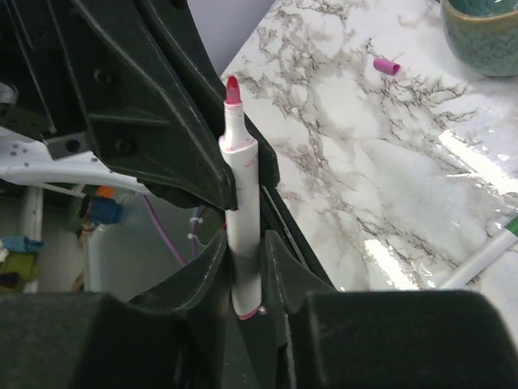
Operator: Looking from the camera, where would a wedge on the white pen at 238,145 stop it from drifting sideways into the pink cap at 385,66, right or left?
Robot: right
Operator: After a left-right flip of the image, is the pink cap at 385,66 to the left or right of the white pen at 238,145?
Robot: left
